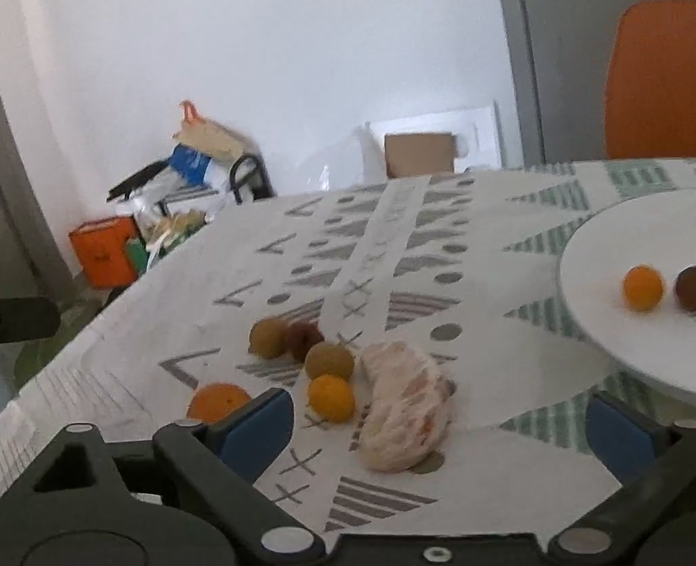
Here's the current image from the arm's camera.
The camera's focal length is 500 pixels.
**For my depth test, please say which of the point at column 123, row 141 and the dark round fruit at pixel column 694, row 289 is the farther object.**
point at column 123, row 141

**Depth to the point at column 148, row 22, please. (Unit: centimetres) Leave out the unit.**
186

**Camera distance of the point at column 526, row 78, in centimetres? Leave out the unit.**
151

